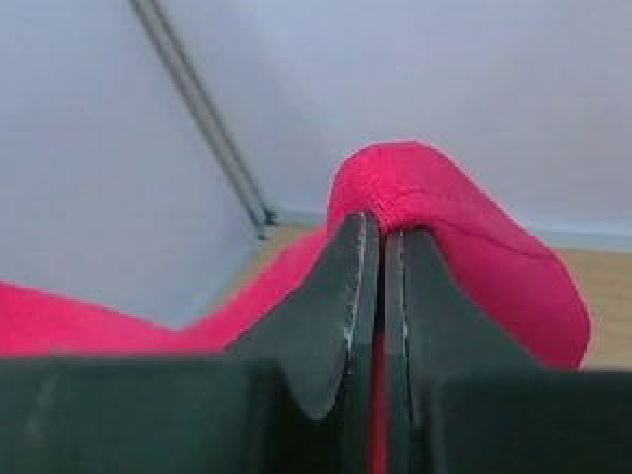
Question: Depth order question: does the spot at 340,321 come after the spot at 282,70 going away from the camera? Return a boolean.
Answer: False

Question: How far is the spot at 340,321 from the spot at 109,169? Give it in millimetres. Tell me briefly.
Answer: Around 1037 millimeters, point to point.

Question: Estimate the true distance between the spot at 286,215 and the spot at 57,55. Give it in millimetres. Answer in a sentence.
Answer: That's roughly 404 millimeters.

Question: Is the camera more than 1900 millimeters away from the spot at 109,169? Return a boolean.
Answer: False

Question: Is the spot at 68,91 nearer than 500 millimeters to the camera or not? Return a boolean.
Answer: False

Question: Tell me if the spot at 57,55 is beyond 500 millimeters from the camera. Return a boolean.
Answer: True

